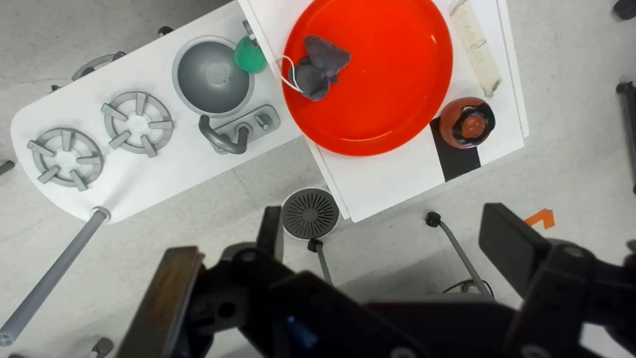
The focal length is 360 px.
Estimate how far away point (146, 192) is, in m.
0.818
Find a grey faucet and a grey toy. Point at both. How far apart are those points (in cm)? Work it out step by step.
Grey faucet: at (219, 139), depth ≈ 63.1 cm
Grey toy: at (328, 58), depth ≈ 36.0 cm
Offset across the image ≈ 18.7 cm
Depth offset = 63.1 - 36.0 = 27.1 cm
Total distance = sqrt(offset across the image^2 + depth offset^2) = sqrt(18.7^2 + 27.1^2) = 32.9 cm
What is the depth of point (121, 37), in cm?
105.8
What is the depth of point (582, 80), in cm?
129.0
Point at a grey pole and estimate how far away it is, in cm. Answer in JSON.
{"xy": [21, 317], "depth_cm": 54.5}
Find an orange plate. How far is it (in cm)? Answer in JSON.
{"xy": [378, 107], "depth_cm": 41.3}
